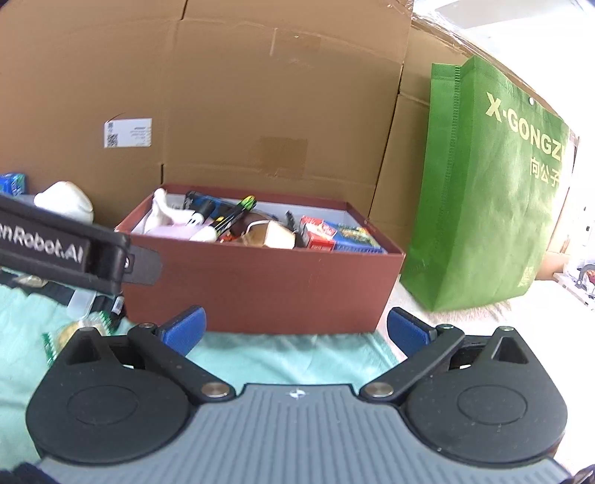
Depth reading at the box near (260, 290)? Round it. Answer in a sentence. From where the picture was taken, the box near (260, 290) is about 28 cm away.
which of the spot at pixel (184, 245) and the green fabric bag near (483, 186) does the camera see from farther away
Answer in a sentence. For the spot at pixel (184, 245) versus the green fabric bag near (483, 186), the deeper object is the green fabric bag near (483, 186).
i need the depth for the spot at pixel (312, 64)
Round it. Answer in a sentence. The range from the camera to the spot at pixel (312, 64) is 35 cm.
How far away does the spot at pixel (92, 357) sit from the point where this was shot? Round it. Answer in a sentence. By my estimate, the spot at pixel (92, 357) is 7 cm from the camera.
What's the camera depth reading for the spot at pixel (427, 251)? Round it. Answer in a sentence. Looking through the camera, the spot at pixel (427, 251) is about 40 cm away.
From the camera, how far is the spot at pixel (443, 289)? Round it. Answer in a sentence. The spot at pixel (443, 289) lies at roughly 37 cm from the camera.
